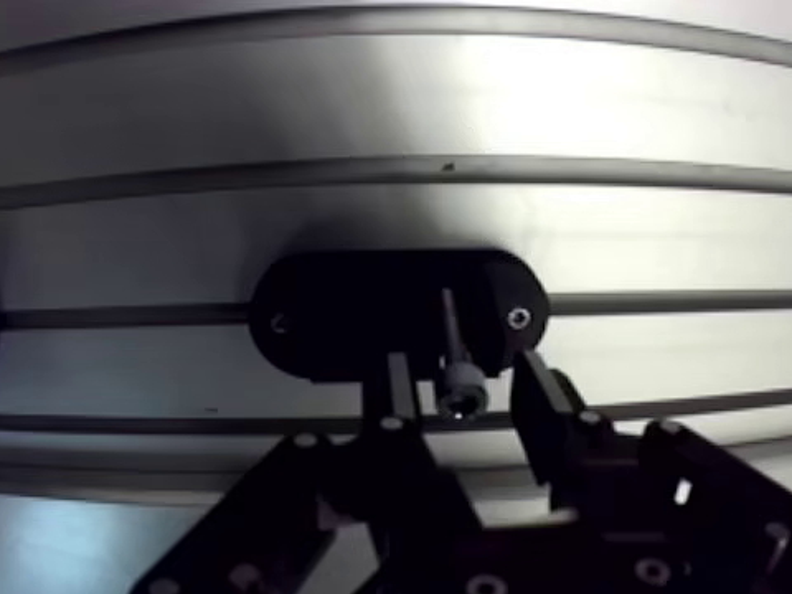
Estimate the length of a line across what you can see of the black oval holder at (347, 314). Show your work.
Real size ≈ 10.5 cm
Edges: (248, 318), (550, 312)
Size in the image = sqrt((550 - 248)^2 + (318 - 312)^2) = 302 px
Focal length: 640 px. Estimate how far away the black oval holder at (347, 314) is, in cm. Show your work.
Distance = focal length * real size / size in the image = 640 * 10.5 / 302 = 22.3 cm
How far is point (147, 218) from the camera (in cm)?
21.1
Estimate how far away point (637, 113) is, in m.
0.19
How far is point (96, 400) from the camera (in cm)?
24.3
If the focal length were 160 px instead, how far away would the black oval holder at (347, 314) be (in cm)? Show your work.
Distance = focal length * real size / size in the image = 160 * 10.5 / 302 = 5.6 cm
